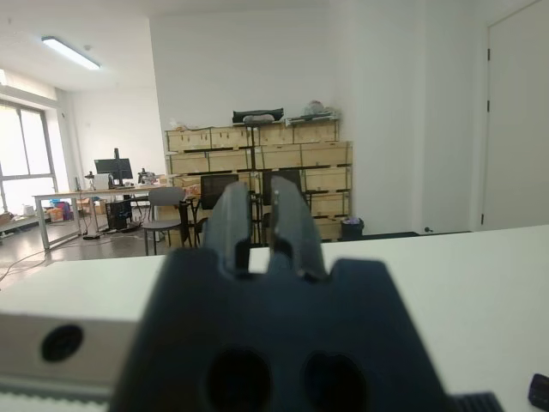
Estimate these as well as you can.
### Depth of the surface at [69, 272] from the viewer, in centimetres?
61 cm.

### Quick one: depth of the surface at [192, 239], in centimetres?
The surface at [192, 239] sits about 256 cm away.

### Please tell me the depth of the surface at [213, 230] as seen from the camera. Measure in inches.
It's about 3 in away.

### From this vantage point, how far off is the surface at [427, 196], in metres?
The camera is 2.46 m from the surface at [427, 196].

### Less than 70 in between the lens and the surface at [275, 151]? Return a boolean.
False

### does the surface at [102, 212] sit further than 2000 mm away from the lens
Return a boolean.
True

